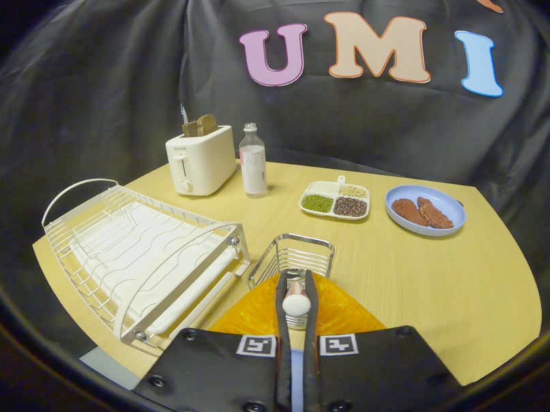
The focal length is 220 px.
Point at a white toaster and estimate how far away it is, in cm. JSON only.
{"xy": [202, 161], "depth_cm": 50.1}
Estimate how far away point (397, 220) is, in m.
0.396
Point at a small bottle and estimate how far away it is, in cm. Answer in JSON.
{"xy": [253, 162], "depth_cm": 49.6}
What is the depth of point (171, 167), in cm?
50.7
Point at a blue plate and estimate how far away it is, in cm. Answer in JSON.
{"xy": [410, 192], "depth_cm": 49.4}
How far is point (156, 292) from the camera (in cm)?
24.5
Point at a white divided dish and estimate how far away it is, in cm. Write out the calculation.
Location: (325, 188)
Edge pixels: (304, 191), (369, 201)
Apparent size = sqrt((369 - 304)^2 + (201 - 191)^2) = 66 px
Physical size ≈ 15.4 cm
Distance = focal length * physical size / apparent size = 220 * 15.4 / 66 = 51.3 cm
